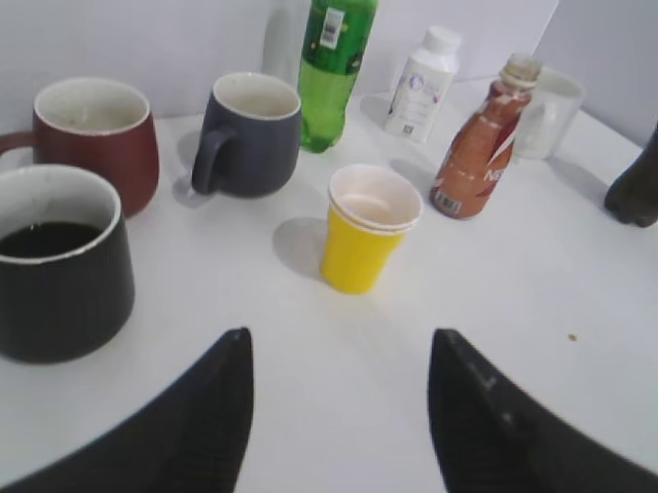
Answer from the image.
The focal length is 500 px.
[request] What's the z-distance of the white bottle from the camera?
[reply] It's about 56.2 cm away.
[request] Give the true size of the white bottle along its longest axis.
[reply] That's around 12.5 cm.
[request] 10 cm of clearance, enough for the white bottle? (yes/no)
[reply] yes
